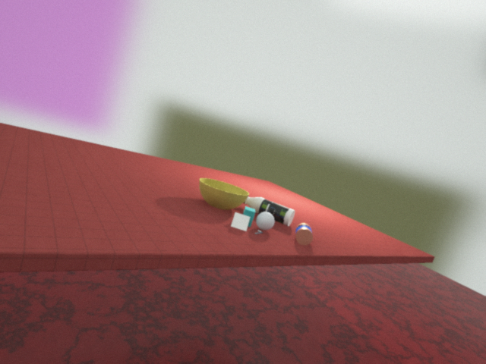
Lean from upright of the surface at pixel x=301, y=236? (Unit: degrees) 0 deg.
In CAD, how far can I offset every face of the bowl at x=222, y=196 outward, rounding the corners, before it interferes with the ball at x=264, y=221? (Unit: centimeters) 9 centimeters.
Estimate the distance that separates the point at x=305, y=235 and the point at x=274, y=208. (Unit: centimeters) 19 centimeters.
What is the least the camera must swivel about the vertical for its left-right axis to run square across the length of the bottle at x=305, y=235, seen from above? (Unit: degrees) 8 deg.
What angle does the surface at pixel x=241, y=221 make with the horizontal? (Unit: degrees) 35 deg.
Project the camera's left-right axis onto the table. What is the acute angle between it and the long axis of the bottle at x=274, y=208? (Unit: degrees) 25 deg.
